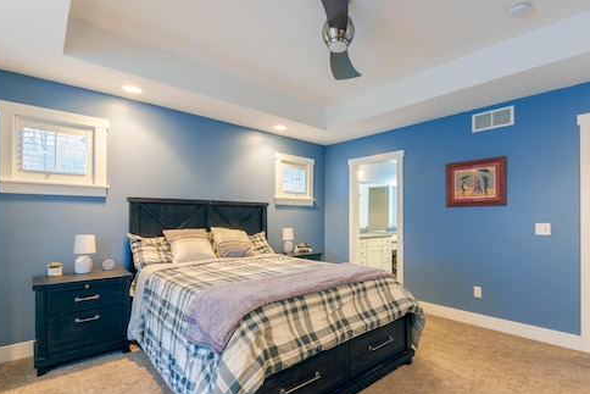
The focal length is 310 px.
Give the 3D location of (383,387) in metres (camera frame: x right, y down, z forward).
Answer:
(0.66, 1.42, 2.17)

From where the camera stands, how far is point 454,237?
3.73 meters

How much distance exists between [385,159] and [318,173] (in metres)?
1.25

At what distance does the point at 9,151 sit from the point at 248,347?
288 cm

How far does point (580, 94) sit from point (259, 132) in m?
3.70

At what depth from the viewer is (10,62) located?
2.86 m

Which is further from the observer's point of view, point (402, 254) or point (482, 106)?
point (402, 254)

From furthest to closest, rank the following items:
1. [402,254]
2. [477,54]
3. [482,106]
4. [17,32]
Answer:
[402,254], [482,106], [477,54], [17,32]

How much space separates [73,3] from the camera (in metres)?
2.52

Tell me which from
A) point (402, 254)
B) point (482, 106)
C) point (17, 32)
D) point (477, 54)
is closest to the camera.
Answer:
point (17, 32)

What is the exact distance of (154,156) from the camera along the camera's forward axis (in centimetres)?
371

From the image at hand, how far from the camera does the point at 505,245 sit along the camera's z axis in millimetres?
3279

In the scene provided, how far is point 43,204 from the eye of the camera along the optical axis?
10.1 ft

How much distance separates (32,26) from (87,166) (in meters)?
1.30

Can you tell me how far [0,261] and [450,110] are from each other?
476 cm

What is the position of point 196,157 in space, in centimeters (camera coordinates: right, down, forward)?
(-120, -47, 404)

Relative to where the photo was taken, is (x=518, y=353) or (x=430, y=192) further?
(x=430, y=192)

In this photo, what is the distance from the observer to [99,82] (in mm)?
3187

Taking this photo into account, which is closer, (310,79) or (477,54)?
(477,54)

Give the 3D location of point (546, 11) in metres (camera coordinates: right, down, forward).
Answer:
(1.95, -1.42, 2.37)

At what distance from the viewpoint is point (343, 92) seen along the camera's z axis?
4024 millimetres

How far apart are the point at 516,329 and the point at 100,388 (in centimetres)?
391

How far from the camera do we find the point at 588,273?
2.70 metres
